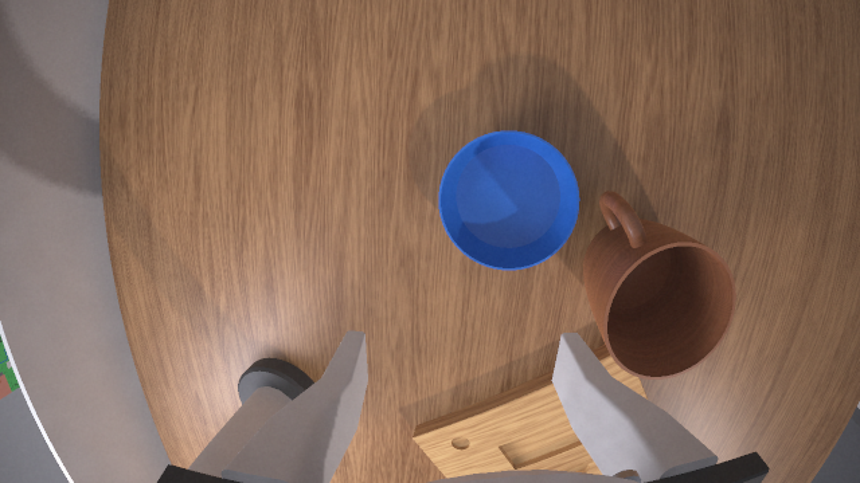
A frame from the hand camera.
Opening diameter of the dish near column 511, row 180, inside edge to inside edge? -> 9 cm.
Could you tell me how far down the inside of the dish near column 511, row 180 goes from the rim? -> 2 cm.
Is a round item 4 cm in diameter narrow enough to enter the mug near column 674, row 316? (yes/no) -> Yes.
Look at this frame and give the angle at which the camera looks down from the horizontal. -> 72 degrees.
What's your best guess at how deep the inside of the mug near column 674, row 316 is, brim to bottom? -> 9 cm.
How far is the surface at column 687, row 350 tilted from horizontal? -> 90 degrees.
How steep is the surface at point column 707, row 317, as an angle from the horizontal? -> 89 degrees.
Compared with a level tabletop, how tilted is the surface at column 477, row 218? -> 0 degrees.
